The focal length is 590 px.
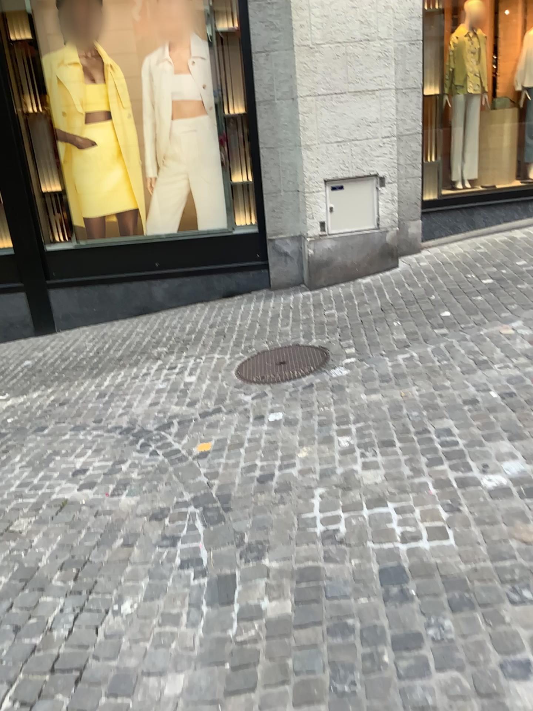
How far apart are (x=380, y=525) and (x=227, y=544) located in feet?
2.13

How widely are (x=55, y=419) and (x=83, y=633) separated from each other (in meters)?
2.51

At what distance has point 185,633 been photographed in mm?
2045

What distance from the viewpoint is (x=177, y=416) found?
405 centimetres

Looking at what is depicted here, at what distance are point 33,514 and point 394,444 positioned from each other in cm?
188

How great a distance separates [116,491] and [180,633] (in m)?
1.20

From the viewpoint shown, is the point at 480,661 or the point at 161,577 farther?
the point at 161,577

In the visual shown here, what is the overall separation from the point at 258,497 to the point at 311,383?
1.43 m

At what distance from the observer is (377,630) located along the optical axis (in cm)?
189

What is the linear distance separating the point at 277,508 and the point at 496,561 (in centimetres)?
98

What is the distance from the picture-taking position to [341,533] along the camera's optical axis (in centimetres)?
242

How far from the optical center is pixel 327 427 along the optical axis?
341cm

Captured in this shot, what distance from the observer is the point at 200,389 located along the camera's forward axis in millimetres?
4477

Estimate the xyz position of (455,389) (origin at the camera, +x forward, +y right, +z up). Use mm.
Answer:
(3521, 1136, -246)

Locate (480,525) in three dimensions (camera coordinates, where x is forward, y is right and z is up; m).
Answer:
(2.29, 0.84, -0.69)

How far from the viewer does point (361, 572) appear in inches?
85.6

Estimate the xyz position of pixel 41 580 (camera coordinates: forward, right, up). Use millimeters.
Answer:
(2424, -921, -958)

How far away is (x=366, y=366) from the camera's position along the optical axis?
4.17 m

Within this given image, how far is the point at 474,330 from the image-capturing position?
14.4 ft
